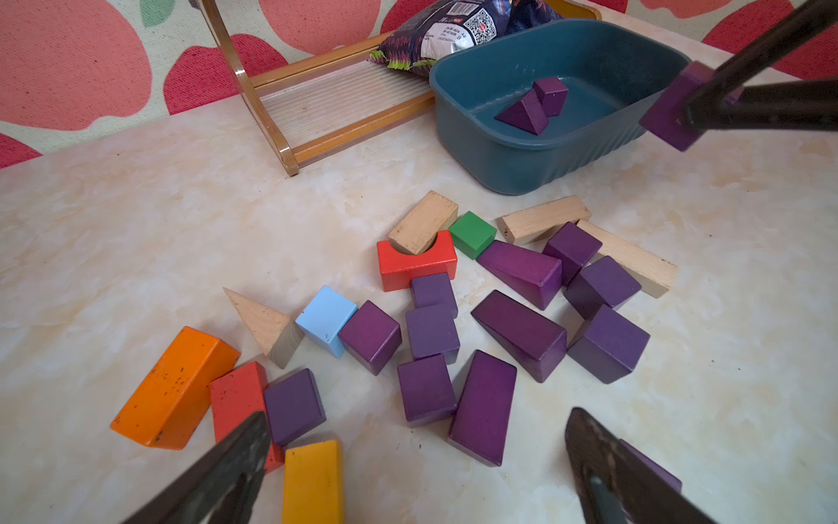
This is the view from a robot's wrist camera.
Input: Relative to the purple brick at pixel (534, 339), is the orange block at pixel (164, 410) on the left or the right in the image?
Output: Left.
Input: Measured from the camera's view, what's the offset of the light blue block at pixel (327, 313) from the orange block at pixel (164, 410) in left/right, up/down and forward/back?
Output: 0.084 m right, then 0.046 m up, then 0.028 m forward.
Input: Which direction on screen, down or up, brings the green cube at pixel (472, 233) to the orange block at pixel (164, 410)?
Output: Down.
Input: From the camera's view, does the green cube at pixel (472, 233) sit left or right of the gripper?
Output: Right.
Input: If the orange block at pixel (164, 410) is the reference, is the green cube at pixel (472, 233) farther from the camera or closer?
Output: Farther.
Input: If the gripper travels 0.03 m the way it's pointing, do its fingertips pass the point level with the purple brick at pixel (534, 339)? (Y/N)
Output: N.
